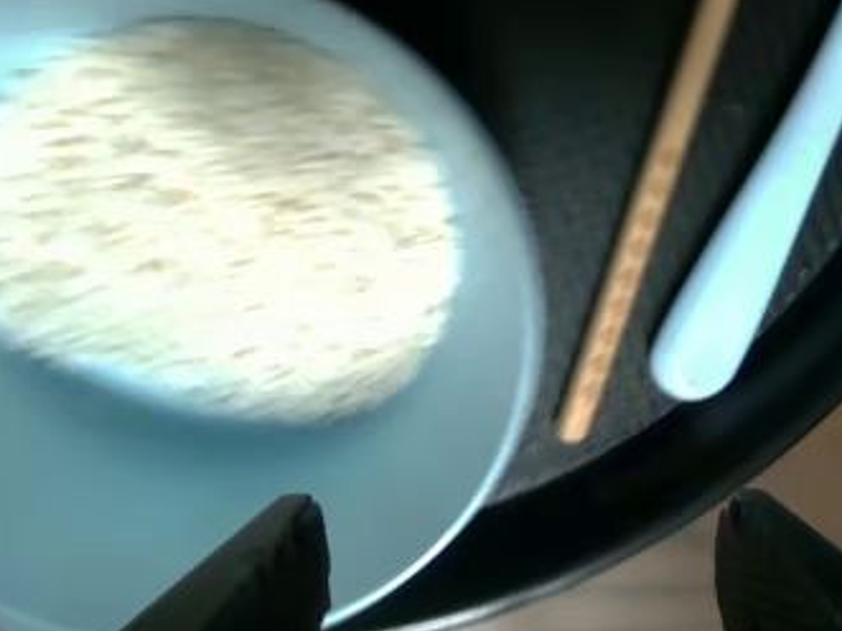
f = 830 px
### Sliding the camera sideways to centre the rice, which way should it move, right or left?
left

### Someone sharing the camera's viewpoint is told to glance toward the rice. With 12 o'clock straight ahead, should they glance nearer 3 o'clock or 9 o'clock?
9 o'clock

